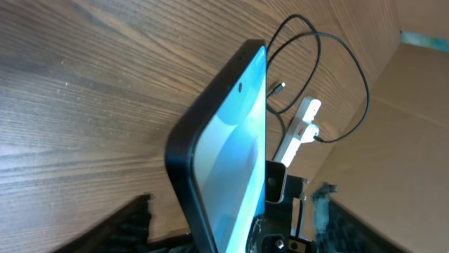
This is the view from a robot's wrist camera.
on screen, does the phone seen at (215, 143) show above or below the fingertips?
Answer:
above
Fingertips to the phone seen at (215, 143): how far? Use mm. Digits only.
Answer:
40
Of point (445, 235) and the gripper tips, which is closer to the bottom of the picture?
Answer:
point (445, 235)
